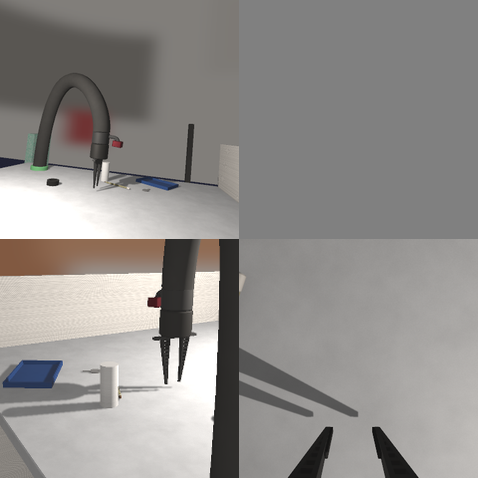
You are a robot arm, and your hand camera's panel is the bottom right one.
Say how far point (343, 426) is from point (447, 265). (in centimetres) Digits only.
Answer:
15.7
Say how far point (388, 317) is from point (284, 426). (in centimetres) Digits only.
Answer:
12.8
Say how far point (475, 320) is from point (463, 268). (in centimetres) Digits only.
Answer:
4.3
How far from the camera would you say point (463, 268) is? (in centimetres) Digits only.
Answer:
17.4
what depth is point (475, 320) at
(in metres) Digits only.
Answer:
0.178
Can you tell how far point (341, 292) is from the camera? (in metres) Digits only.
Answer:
0.172
